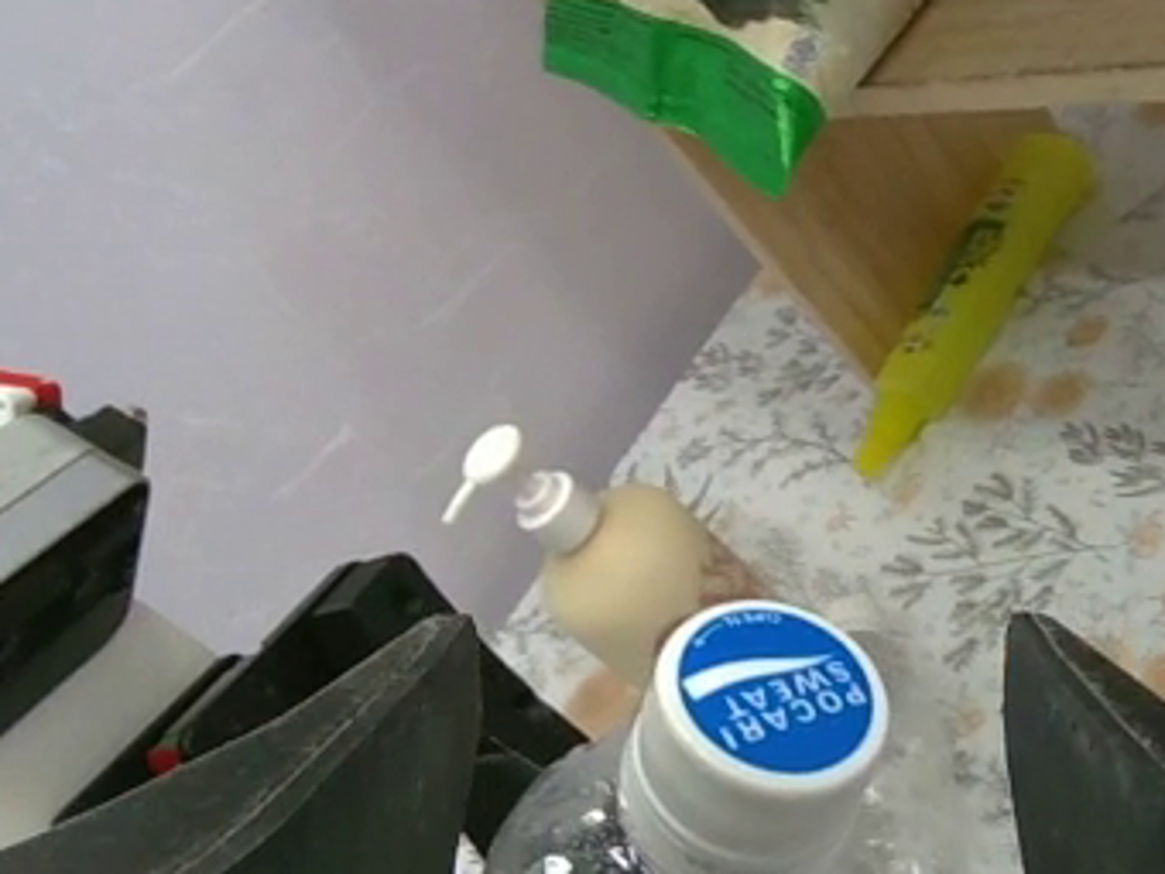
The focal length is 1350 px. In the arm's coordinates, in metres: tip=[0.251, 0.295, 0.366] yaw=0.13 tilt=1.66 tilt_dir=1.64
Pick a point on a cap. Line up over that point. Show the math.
Cap: pixel (762, 745)
Spot straight below the gripper: (869, 767)
Offset right in the image ≈ -0.010 m
Offset up in the image ≈ 0.002 m
Image right, in the arm's axes = (cos(yaw), sin(yaw)) = (cos(0.13), sin(0.13)) = (0.992, 0.130)
Image up, in the arm's axes = (-sin(yaw), cos(yaw)) = (-0.130, 0.992)
Move = offset right × image right + offset up × image up = -0.010 × (0.992, 0.130) + 0.002 × (-0.130, 0.992) = (-0.010, 0.001) m
New position = tip + move = (0.251, 0.295) + (-0.010, 0.001) = (0.241, 0.296) m
Length of the move = √((-0.010)² + 0.001²) = 0.010 m
Lined up before moving (within 0.02 m)? 0.010 < 0.02, so yes
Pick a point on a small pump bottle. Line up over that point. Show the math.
Small pump bottle: pixel (597, 550)
Spot straight below the gripper: (869, 767)
Offset right in the image ≈ -0.227 m
Offset up in the image ≈ 0.298 m
Image right, in the arm's axes = (cos(yaw), sin(yaw)) = (cos(0.13), sin(0.13)) = (0.992, 0.130)
Image up, in the arm's axes = (-sin(yaw), cos(yaw)) = (-0.130, 0.992)
Move = offset right × image right + offset up × image up = -0.227 × (0.992, 0.130) + 0.298 × (-0.130, 0.992) = (-0.264, 0.266) m
New position = tip + move = (0.251, 0.295) + (-0.264, 0.266) = (-0.013, 0.561) m
Length of the move = √((-0.264)² + 0.266²) = 0.375 m
Lined up before moving (within 0.02 m)? 0.375 ≥ 0.02, so no
